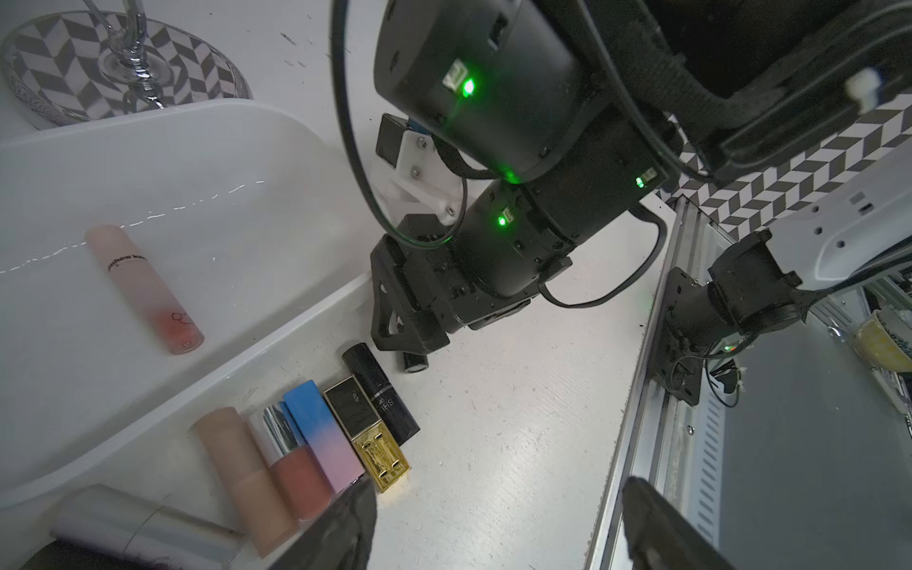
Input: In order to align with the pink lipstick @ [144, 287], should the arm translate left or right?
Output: Left
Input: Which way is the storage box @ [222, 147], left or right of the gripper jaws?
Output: Left
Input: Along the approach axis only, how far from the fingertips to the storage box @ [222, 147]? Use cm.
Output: 21.5 cm
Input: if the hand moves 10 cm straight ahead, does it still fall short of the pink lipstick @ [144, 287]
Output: Yes
